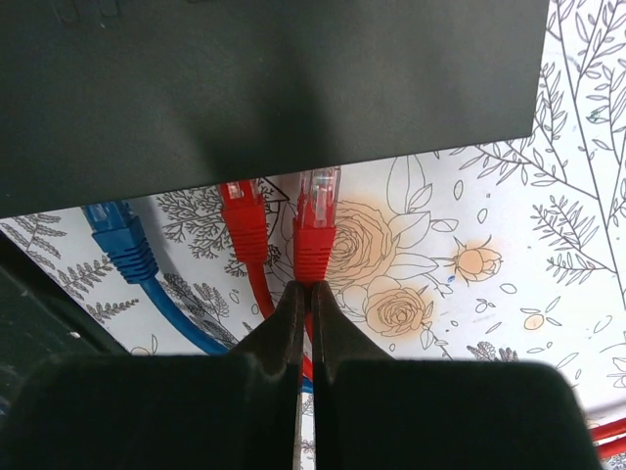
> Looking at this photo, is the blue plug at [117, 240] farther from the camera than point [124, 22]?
Yes
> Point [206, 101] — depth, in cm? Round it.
10 cm
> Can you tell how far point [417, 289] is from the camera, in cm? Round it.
16 cm
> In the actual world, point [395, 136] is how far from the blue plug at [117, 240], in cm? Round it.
9 cm
